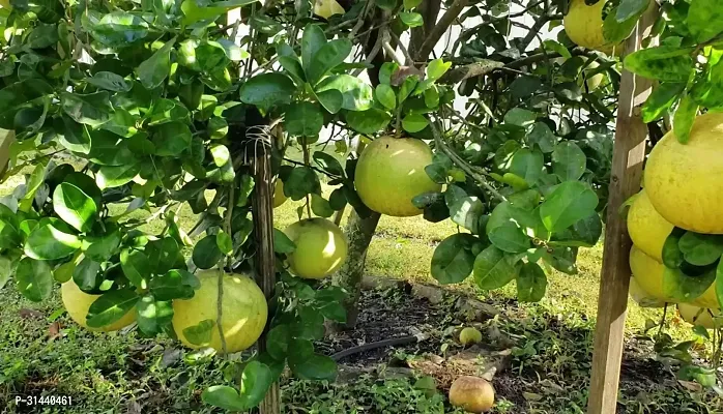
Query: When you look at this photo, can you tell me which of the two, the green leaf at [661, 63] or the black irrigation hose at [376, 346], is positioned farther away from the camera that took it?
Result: The black irrigation hose
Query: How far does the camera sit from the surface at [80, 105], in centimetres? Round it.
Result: 141 centimetres
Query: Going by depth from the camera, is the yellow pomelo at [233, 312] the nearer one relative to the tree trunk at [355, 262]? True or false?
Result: True
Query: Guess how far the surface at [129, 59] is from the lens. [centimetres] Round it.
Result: 146 centimetres
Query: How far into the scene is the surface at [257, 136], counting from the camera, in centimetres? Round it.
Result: 161 centimetres
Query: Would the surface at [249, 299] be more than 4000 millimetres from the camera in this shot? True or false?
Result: False
